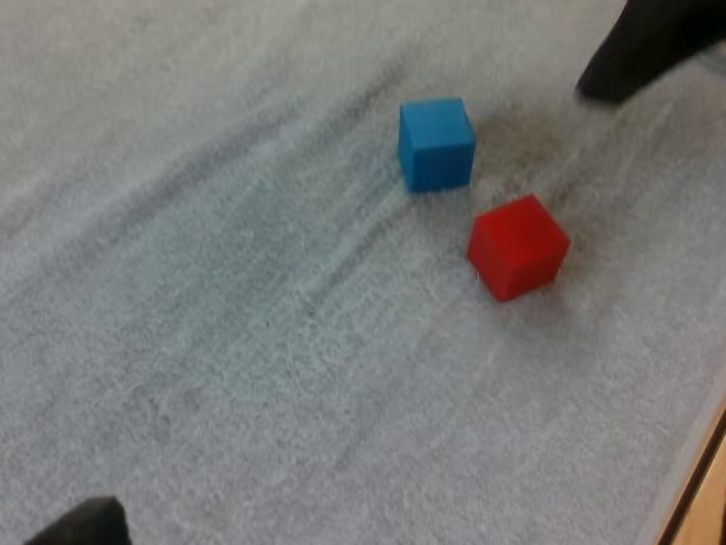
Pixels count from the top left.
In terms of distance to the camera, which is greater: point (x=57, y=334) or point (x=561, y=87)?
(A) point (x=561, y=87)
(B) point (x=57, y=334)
(A) point (x=561, y=87)
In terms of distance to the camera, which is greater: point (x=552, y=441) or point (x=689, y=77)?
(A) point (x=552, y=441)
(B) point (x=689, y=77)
(B) point (x=689, y=77)
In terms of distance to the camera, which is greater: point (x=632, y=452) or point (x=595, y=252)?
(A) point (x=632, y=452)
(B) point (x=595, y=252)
(B) point (x=595, y=252)
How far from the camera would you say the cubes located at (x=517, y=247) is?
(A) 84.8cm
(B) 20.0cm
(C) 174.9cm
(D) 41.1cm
(D) 41.1cm
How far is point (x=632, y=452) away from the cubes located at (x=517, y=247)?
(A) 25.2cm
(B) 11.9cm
(B) 11.9cm
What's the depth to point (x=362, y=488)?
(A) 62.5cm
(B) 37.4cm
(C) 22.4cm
(B) 37.4cm
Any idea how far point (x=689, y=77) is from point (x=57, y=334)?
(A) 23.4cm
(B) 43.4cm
(B) 43.4cm
